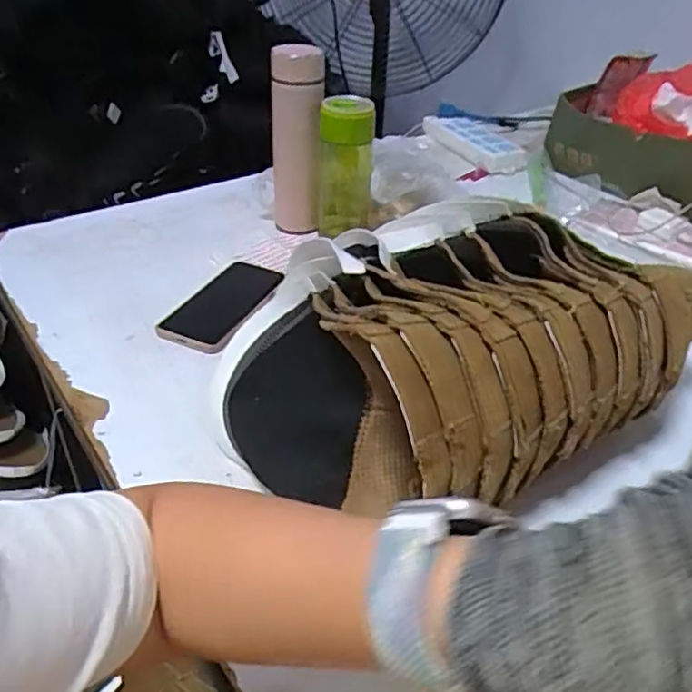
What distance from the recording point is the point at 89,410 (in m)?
0.576

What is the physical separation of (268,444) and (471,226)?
24.5 cm

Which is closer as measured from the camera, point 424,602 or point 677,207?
point 424,602

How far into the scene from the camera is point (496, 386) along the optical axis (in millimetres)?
414

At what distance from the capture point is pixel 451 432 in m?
0.389

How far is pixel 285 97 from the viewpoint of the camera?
2.596ft

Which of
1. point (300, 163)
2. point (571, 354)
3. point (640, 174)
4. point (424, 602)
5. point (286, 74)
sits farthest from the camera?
point (640, 174)

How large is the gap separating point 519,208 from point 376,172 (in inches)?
9.48

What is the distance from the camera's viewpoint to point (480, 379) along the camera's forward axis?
1.348 feet

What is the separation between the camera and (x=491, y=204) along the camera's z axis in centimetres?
53.0

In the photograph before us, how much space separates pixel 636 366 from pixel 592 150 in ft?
2.216

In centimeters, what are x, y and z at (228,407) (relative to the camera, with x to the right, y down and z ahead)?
(-10.2, 5.3, 54.2)

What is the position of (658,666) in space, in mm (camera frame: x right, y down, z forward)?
(77, 79, 154)

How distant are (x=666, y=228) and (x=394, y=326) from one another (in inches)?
26.22

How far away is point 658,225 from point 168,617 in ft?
2.814

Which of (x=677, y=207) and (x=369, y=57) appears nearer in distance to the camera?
(x=677, y=207)

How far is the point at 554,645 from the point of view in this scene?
0.557ft

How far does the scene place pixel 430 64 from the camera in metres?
1.543

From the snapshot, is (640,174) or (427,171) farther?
(640,174)

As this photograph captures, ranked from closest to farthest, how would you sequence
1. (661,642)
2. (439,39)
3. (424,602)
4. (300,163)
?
(661,642) < (424,602) < (300,163) < (439,39)

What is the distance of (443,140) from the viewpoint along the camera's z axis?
1222 mm

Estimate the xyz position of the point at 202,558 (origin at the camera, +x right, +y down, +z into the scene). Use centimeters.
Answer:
(-6.8, 10.2, 29.8)

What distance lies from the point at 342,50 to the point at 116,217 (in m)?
0.849
